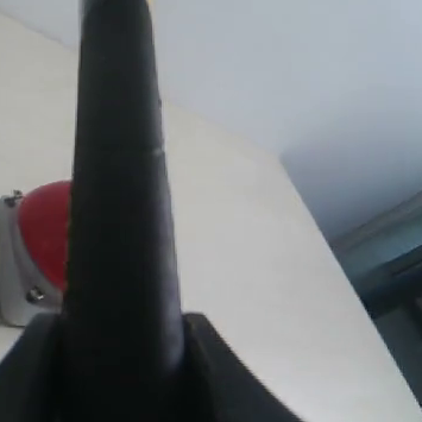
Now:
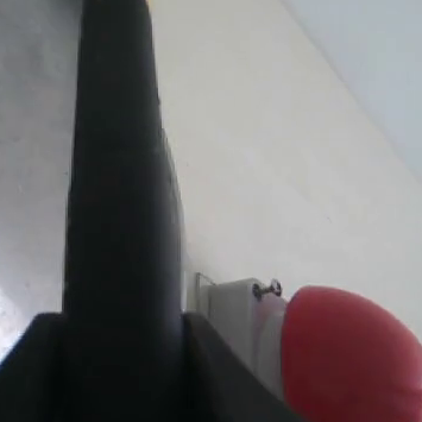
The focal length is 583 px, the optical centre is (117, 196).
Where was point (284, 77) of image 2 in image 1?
[32, 72]
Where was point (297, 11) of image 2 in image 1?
[33, 23]
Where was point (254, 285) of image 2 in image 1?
[5, 200]
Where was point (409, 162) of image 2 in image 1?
[186, 108]
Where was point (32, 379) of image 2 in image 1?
on the gripper
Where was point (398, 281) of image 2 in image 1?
[190, 192]
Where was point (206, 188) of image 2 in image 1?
out of view
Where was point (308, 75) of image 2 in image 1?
[58, 66]
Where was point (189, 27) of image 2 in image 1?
out of view
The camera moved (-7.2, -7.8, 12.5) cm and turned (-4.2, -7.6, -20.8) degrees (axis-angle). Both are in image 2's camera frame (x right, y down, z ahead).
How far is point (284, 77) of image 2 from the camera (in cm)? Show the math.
Same point in image 1: (32, 72)
Lens distortion: small
Without the rotation = (32, 72) rotated by (4.2, 7.6, 20.8) degrees = (165, 20)
Parallax in x = 165 - 284 = -119 px
Pixels from centre = 165 - 117 = 48 px
Depth = (focal length · move right - pixels from centre · move ahead) / parallax = (583 · (-7.2) - 48 · 12.5) / (-119) = (-4197.6 - 600) / (-119) = -4797.6 / (-119) = 40.3 cm
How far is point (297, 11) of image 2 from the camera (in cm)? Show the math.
Same point in image 1: (33, 23)
Lens distortion: small
Without the rotation = (33, 23) rotated by (4.2, 7.6, 20.8) degrees = (184, -28)
Parallax in x = 184 - 297 = -113 px
Pixels from centre = 184 - 117 = 67 px
Depth = (focal length · move right - pixels from centre · move ahead) / parallax = (583 · (-7.2) - 67 · 12.5) / (-113) = (-4197.6 - 837.5) / (-113) = -5035.1 / (-113) = 44.6 cm
